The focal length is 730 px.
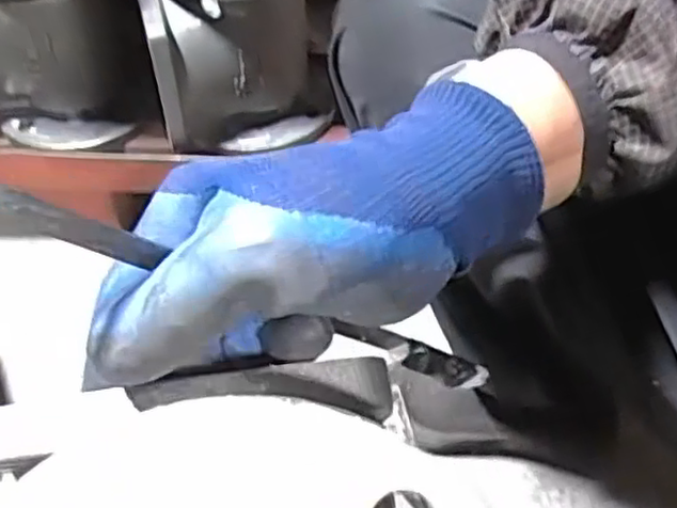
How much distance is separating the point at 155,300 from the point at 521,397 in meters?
0.399

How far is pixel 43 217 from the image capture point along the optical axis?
0.192 metres

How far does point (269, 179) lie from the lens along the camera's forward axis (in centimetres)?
20.7

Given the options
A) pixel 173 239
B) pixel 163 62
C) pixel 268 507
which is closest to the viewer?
pixel 268 507

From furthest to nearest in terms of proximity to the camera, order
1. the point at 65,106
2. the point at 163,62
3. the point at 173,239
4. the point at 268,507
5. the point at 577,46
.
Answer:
the point at 65,106 → the point at 163,62 → the point at 577,46 → the point at 173,239 → the point at 268,507

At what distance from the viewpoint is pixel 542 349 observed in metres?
0.504

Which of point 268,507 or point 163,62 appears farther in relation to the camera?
point 163,62

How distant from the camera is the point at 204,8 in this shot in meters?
0.660

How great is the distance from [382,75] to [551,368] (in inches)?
10.74

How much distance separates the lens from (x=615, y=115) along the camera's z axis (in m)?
0.251

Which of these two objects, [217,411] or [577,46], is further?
[577,46]

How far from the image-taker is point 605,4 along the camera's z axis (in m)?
0.236

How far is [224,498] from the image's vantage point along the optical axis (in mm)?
202

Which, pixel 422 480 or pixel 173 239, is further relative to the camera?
pixel 173 239

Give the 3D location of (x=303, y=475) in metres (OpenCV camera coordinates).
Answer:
(-0.009, 0.061, 0.203)

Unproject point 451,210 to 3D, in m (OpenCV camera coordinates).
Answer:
(0.034, -0.013, 0.219)

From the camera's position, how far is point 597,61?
9.70 inches

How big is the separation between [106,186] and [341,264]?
2.008 ft

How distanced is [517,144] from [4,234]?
806 mm

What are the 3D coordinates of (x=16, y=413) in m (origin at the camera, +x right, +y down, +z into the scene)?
(-0.102, 0.051, 0.237)

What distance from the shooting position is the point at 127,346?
0.686 feet

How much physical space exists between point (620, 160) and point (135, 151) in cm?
59.6

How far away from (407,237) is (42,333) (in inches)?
31.84
